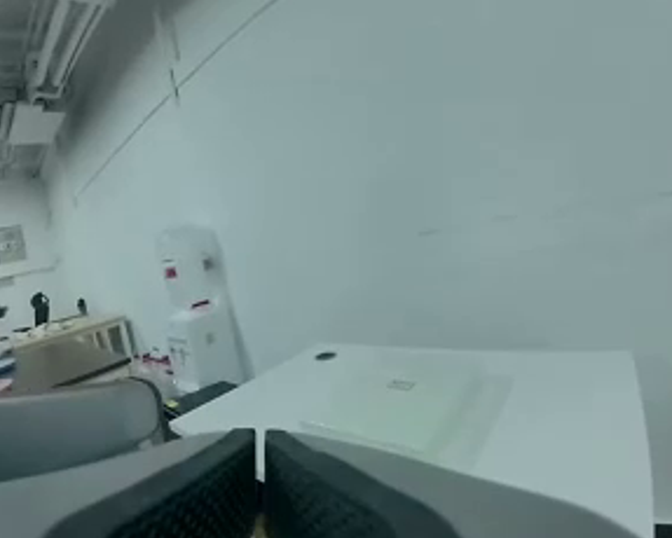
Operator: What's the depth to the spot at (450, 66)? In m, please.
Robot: 1.0 m.
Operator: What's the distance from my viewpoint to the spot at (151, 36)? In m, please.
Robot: 1.8 m.
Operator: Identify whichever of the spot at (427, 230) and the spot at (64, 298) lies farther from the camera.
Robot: The spot at (64, 298).
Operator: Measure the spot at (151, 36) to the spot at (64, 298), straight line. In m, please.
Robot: 4.2 m.
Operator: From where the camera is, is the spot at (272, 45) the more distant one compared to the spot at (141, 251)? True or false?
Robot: False.
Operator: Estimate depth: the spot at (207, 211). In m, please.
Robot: 1.8 m.
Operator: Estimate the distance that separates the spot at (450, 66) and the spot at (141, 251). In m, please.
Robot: 2.4 m.
